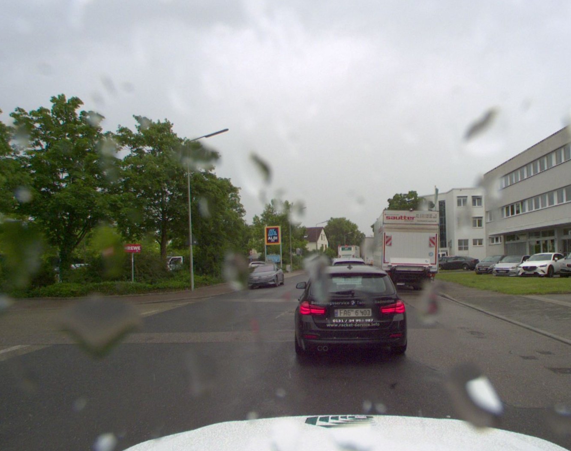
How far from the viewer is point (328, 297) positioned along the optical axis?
5.79 metres

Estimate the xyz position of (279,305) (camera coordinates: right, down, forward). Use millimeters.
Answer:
(-141, 2723, 14094)

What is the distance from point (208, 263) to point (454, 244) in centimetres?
5124

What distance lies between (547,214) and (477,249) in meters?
30.4

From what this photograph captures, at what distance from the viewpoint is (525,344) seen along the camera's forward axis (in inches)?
273

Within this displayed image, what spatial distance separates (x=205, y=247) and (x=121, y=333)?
20.7m

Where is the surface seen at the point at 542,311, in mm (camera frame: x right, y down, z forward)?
(7186, 2349, 10732)

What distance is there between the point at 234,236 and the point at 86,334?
24.8 m

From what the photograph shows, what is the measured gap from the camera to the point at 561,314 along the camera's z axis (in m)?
9.85

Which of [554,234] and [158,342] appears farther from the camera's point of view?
[554,234]

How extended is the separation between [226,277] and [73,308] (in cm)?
1429

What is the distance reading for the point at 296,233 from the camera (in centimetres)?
6934

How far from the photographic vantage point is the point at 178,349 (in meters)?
7.65

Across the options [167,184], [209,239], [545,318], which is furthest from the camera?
[209,239]

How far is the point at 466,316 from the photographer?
34.0 feet

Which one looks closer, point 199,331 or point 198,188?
point 199,331

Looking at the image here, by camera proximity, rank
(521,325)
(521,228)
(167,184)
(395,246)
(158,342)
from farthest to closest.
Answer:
1. (521,228)
2. (167,184)
3. (395,246)
4. (521,325)
5. (158,342)

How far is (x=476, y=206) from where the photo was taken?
67.7m

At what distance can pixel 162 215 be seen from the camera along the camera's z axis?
2781 cm

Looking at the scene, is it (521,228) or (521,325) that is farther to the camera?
(521,228)

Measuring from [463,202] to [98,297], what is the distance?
62.3 meters

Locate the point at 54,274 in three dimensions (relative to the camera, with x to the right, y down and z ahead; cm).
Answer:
(-1224, 268, 2387)

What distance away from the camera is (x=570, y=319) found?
9.26 metres
